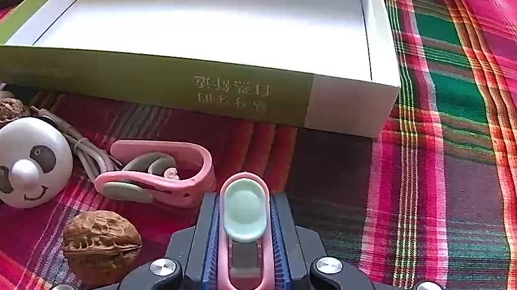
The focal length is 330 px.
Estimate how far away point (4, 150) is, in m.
0.122
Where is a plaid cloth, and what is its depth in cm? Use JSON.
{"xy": [500, 185], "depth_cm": 12.8}
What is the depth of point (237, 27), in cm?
21.0
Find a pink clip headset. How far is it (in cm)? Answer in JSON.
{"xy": [149, 178], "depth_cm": 12.5}
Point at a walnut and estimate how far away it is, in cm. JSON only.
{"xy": [101, 243], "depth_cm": 10.1}
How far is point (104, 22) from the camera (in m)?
0.225
